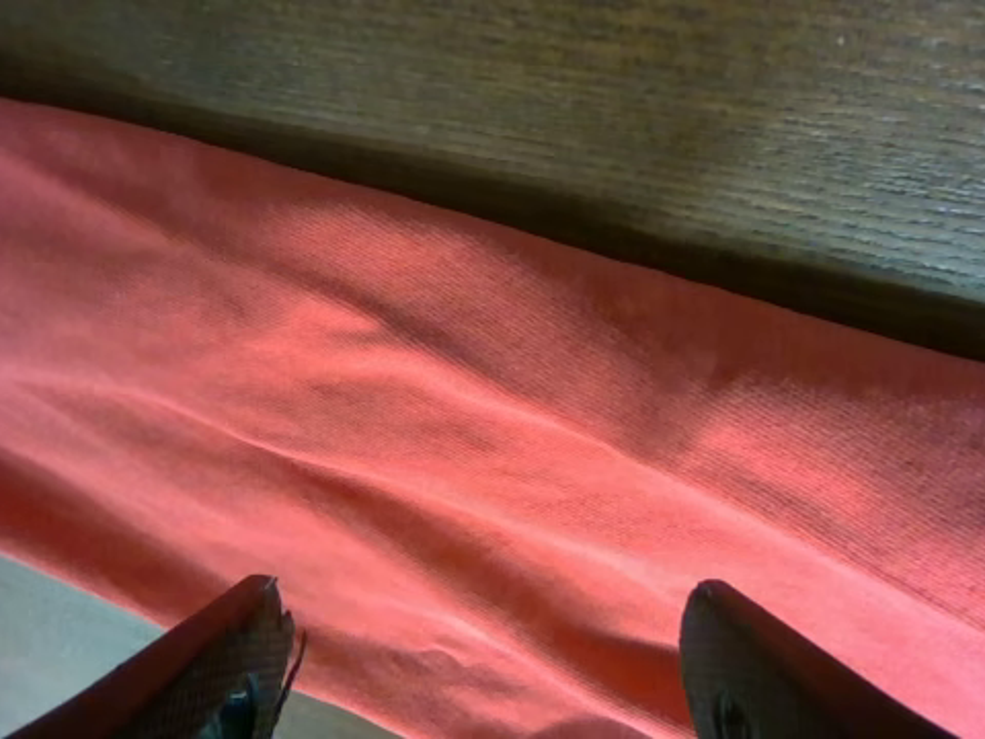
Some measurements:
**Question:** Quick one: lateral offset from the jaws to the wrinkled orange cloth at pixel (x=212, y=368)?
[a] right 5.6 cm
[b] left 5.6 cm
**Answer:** b

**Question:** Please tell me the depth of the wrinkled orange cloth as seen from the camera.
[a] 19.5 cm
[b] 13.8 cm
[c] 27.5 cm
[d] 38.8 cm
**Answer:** b

